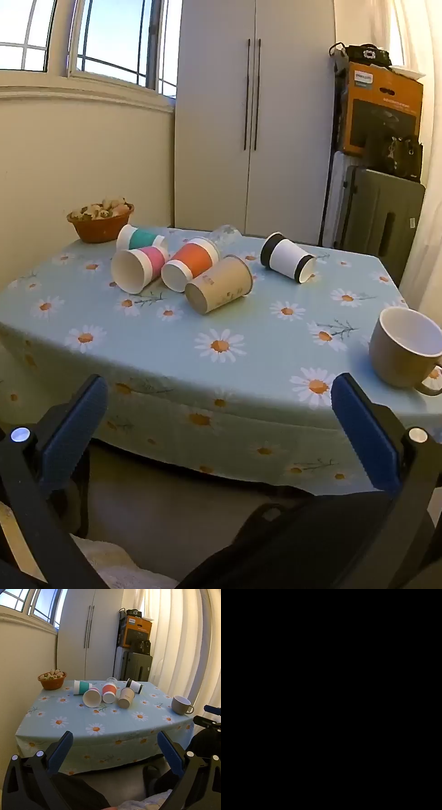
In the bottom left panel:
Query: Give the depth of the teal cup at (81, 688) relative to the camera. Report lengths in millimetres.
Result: 477
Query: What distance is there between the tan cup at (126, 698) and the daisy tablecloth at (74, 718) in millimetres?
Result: 217
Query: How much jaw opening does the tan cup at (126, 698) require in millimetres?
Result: 56
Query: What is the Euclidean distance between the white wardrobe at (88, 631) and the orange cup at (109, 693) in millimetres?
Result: 1510
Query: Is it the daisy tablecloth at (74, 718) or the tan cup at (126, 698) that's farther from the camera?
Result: tan cup
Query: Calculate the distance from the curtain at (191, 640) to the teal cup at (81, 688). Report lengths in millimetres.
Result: 1137
